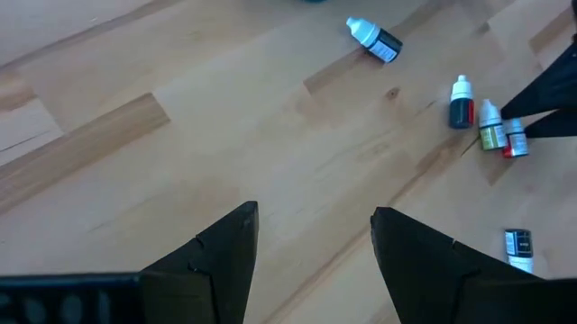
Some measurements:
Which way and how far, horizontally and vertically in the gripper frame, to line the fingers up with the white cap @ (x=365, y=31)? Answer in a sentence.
Go 48 mm to the right and 76 mm up.
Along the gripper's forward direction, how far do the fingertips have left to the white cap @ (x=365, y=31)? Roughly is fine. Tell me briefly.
About 153 mm.
